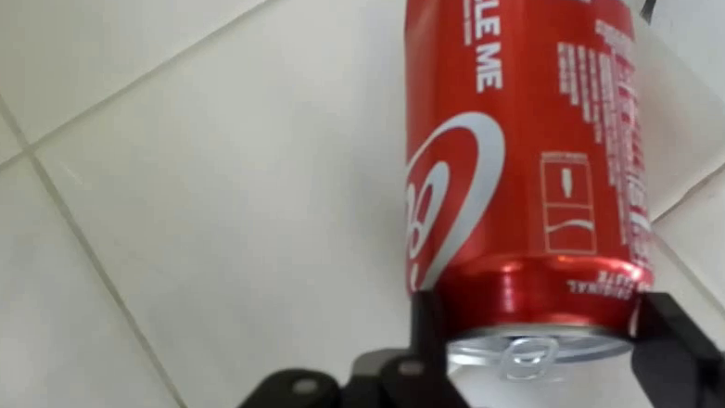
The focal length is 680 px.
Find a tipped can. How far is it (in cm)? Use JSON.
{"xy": [527, 127], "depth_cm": 16.1}
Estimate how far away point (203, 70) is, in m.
0.255
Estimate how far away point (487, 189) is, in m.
0.160
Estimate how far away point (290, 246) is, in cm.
23.3
